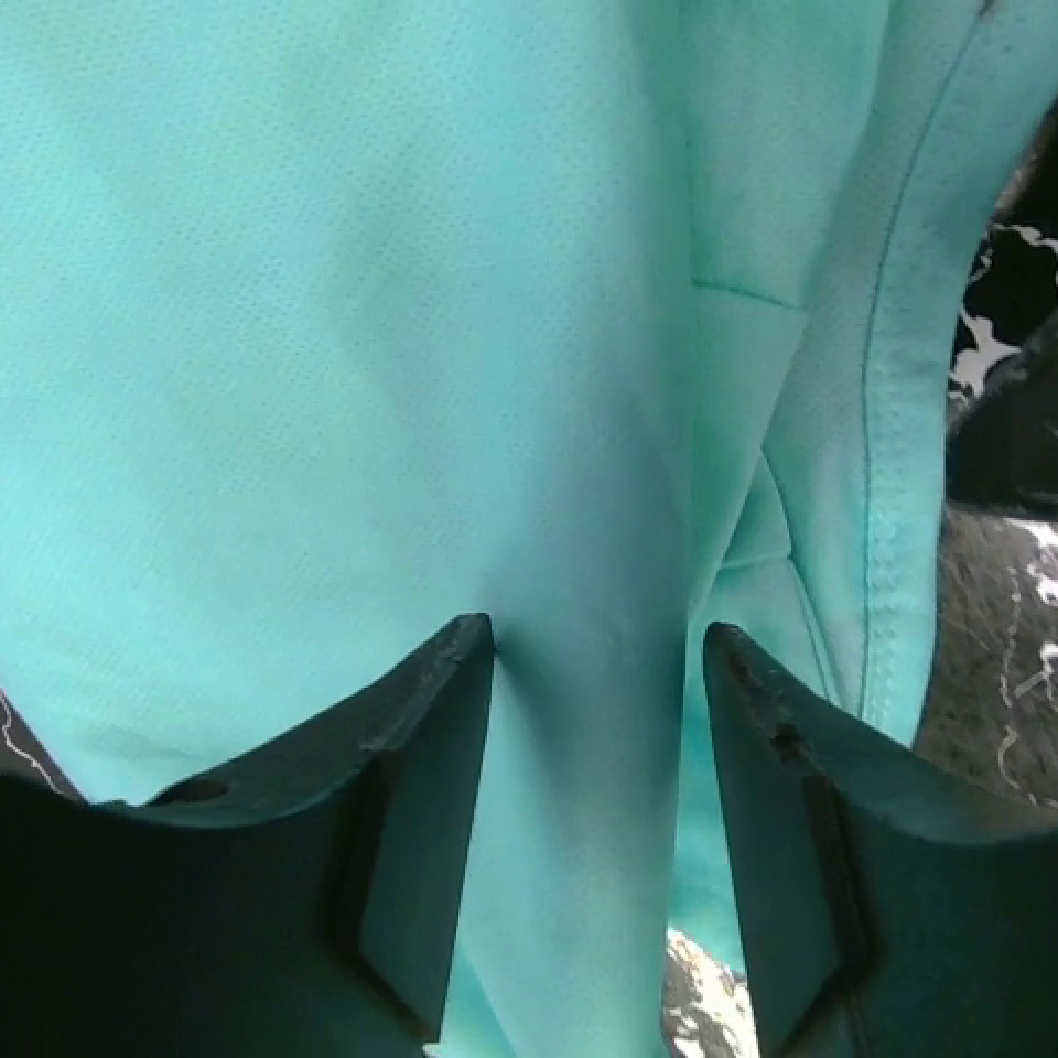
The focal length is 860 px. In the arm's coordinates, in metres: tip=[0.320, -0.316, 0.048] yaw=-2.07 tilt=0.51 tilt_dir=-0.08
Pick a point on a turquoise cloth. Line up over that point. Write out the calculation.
Turquoise cloth: at (338, 325)
Spot straight below the gripper: (598, 648)
Error right in the image ≈ -0.048 m
Error up in the image ≈ 0.051 m
Image right, in the arm's axes = (cos(yaw), sin(yaw)) = (cos(-2.07), sin(-2.07)) = (-0.479, -0.878)
Image up, in the arm's axes = (-sin(yaw), cos(yaw)) = (0.878, -0.479)
Move = error right × image right + error up × image up = -0.048 × (-0.479, -0.878) + 0.051 × (0.878, -0.479) = (0.068, 0.018) m
Target = tip + move = (0.320, -0.316) + (0.068, 0.018) = (0.388, -0.298) m
Distance to move = √(0.068² + 0.018²) = 0.070 m
Lined up to begin with (within 0.02 m)? 0.070 ≥ 0.02, so no
